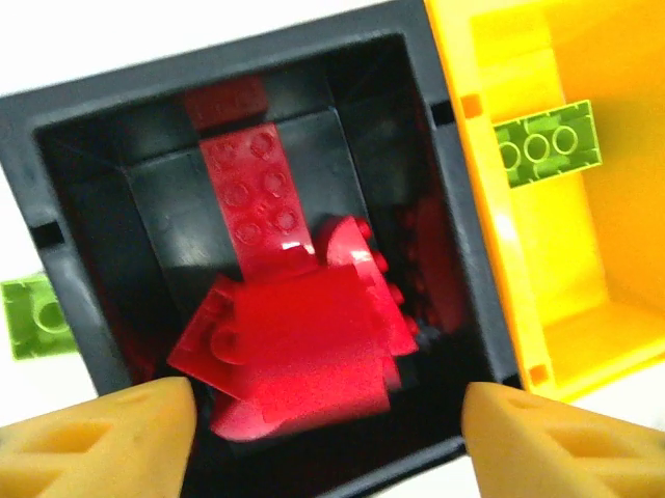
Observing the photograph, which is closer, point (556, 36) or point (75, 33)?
point (75, 33)

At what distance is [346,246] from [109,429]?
109 mm

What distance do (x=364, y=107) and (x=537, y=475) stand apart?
0.135 metres

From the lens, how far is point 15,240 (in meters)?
0.169

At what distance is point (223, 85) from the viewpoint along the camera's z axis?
11.2 centimetres

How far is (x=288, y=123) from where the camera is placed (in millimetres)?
185

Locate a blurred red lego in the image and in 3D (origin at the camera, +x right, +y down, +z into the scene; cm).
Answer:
[301, 364], at (-0.8, 3.9, 14.0)

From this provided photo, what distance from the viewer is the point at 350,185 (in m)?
0.194

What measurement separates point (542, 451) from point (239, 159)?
0.456 feet

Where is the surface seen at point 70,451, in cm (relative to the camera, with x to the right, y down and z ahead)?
(-4.6, 3.6, 7.2)

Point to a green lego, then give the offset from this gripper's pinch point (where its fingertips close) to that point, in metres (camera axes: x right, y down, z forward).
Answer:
(546, 145), offset (0.102, -0.084, 0.095)

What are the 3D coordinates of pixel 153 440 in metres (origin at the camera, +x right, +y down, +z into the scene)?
(-0.031, 0.034, 0.074)

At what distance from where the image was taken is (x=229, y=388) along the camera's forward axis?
0.486 feet

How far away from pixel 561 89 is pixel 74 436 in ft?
0.815

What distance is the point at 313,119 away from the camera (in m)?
0.187

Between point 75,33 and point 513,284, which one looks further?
point 75,33

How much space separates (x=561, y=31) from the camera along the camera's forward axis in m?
0.182

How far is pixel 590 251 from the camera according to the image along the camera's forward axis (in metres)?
0.225

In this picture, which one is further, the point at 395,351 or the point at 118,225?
the point at 395,351
